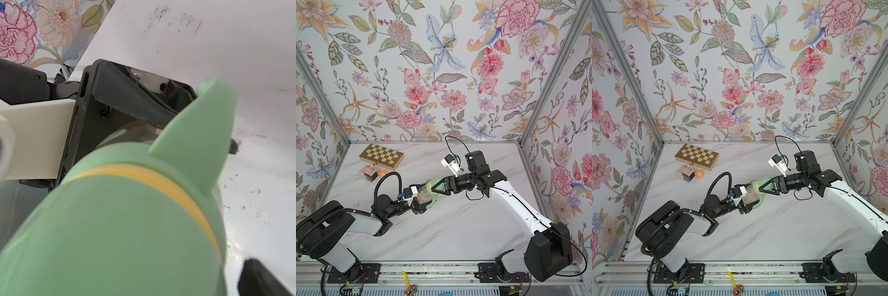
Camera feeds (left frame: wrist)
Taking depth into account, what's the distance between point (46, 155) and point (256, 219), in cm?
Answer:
23.7
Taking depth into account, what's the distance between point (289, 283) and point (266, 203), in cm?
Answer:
6.8
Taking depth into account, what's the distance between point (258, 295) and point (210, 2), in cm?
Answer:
42.3
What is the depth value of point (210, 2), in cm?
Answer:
43.0
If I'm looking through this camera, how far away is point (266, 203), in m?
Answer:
0.321
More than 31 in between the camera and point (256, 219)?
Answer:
no
